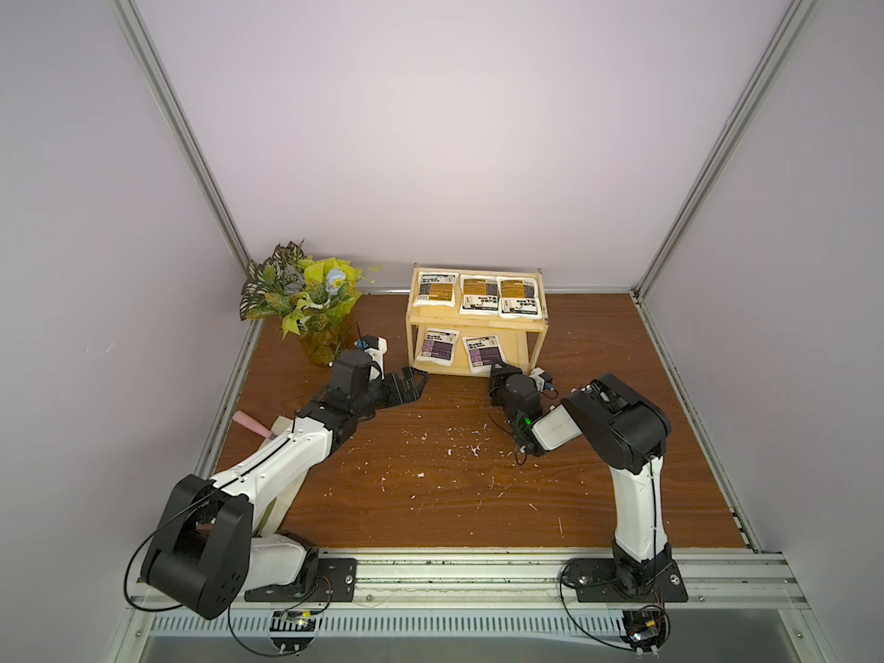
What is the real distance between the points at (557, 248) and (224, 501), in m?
0.994
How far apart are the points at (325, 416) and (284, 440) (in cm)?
8.9
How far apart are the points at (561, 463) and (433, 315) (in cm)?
43.7
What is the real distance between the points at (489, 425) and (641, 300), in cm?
69.0
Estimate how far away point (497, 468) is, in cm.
89.2
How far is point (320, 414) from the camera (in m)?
0.635
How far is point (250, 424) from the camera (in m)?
0.942
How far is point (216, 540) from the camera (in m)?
0.421
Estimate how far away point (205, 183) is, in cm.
96.1
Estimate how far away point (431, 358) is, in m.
1.047
